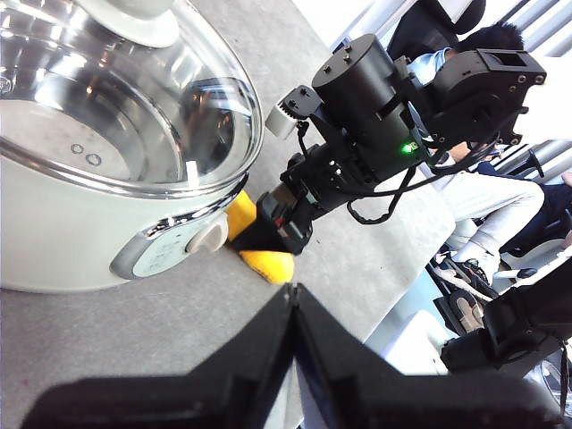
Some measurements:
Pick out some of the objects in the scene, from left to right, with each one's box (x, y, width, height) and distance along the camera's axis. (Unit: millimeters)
- glass pot lid: [0, 0, 263, 198], 359 mm
- white electric cooking pot: [0, 0, 263, 292], 375 mm

